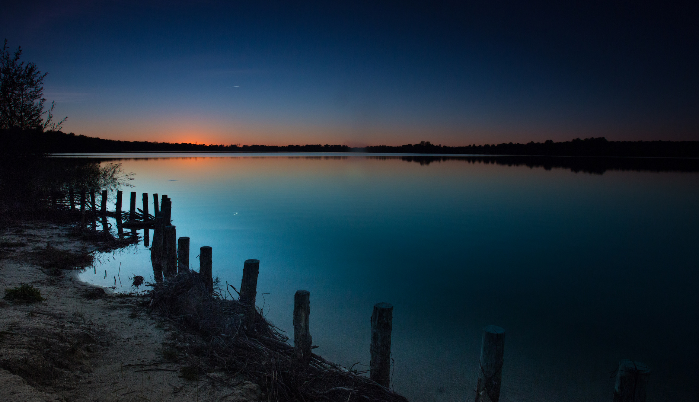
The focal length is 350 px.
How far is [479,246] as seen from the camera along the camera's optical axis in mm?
14336

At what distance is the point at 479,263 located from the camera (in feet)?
40.6

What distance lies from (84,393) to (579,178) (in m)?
48.7

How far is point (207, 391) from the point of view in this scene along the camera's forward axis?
4.06 metres

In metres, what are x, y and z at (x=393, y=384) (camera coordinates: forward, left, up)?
(5.60, -0.72, -2.95)

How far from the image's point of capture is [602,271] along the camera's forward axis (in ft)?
38.4

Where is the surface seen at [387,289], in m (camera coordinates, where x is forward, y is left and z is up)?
(9.83, -1.08, -2.50)

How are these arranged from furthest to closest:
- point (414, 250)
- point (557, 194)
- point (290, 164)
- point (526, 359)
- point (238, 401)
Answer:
point (290, 164) → point (557, 194) → point (414, 250) → point (526, 359) → point (238, 401)

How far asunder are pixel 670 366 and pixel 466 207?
671 inches

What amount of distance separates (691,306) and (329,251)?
10.7 metres

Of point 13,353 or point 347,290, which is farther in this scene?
point 347,290

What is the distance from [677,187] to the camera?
33.5 metres

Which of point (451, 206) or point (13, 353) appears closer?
point (13, 353)

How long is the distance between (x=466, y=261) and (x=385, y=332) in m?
8.93

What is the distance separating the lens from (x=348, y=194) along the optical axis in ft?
96.4

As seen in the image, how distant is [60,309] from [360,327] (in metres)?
5.42

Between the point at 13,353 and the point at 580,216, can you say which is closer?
the point at 13,353

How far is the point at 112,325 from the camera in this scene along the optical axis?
5570 mm

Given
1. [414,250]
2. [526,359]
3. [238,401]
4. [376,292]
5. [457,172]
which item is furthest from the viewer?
[457,172]

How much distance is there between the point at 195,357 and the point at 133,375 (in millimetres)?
725

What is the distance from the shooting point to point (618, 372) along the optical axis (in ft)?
11.2

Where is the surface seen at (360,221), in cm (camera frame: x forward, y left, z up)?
(1914, -60, -112)

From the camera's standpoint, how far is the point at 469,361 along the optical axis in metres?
6.29
